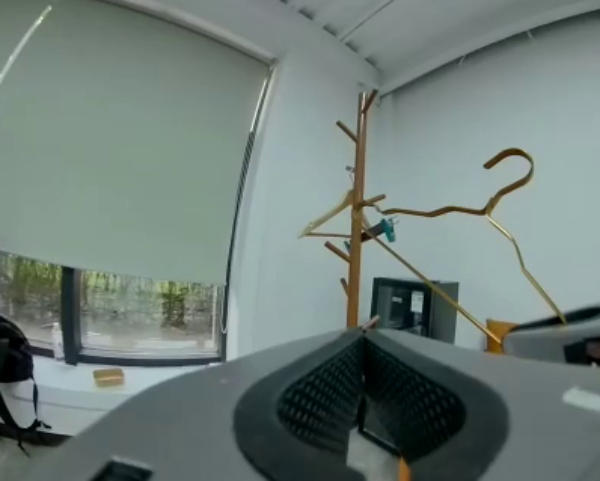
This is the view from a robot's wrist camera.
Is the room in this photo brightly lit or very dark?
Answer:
Brightly lit
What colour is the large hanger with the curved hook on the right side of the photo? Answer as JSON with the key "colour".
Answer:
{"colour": "gold"}
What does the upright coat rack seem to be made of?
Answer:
The coat rack seems to be made of wood.
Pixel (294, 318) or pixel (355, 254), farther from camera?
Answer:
Pixel (294, 318) is farther.
